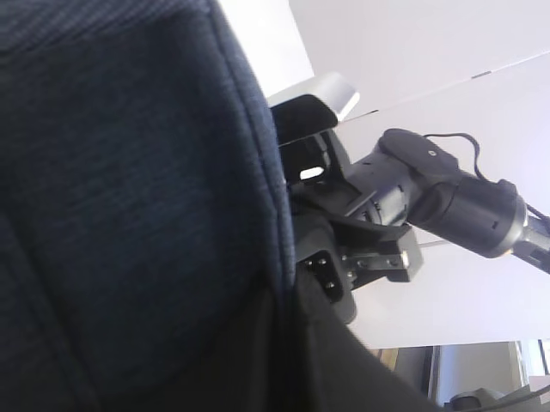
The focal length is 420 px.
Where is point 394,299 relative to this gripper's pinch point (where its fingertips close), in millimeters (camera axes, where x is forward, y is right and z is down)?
(1041, 323, 258)

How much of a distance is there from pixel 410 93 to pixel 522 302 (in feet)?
1.956

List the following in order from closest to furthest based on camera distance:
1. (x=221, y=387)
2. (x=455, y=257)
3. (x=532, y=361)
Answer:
1. (x=221, y=387)
2. (x=455, y=257)
3. (x=532, y=361)

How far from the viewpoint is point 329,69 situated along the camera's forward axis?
35.86 inches

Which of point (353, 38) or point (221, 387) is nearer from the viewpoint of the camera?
point (221, 387)

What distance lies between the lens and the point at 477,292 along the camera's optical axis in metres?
1.071

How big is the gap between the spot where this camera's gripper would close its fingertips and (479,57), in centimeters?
85.9

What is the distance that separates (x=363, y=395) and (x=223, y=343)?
29 mm

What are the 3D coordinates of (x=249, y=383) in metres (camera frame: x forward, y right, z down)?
(0.068, -0.004, 0.030)

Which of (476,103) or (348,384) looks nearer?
(348,384)

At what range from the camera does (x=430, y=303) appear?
3.712ft

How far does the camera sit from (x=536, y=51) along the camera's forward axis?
0.794m

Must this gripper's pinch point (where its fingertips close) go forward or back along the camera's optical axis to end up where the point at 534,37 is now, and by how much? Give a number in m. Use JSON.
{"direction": "forward", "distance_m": 0.663}

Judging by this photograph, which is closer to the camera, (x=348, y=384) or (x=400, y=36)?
(x=348, y=384)

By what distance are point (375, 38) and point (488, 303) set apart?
71.4 centimetres

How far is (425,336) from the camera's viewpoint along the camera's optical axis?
1.185 m

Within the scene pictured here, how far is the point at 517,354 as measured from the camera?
8.615 ft

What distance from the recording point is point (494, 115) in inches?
34.34

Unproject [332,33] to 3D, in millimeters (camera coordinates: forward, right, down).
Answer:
(872, 118, -327)

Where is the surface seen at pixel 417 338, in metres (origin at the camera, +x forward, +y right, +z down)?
(1.200, 0.401, 0.414)

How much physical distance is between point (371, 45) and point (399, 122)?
17.8 cm

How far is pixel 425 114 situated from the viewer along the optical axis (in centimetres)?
91.2

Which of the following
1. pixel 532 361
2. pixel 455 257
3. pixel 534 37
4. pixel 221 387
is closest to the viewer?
pixel 221 387

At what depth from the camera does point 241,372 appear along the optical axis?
71mm

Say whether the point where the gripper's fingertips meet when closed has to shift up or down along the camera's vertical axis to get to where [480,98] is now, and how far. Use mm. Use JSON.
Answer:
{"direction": "up", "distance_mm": 226}

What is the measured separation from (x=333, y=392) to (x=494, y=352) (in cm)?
319.7

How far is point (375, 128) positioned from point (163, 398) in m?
0.943
